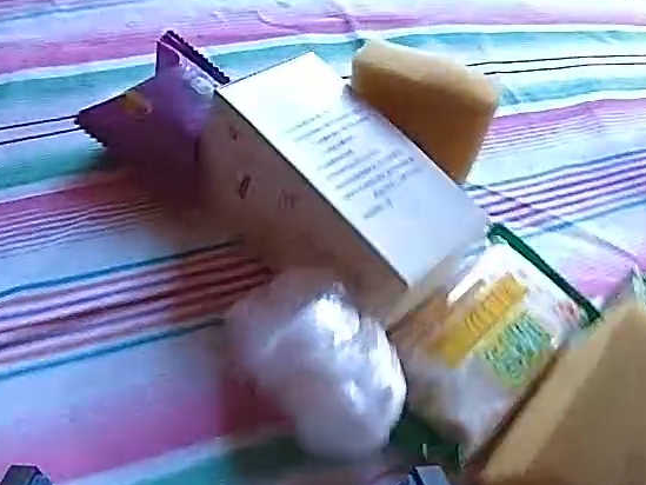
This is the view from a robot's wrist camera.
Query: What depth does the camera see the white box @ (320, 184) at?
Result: 9.0 inches.
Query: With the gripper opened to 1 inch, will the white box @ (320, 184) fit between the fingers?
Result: No.
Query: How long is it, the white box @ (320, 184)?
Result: 3.8 inches.
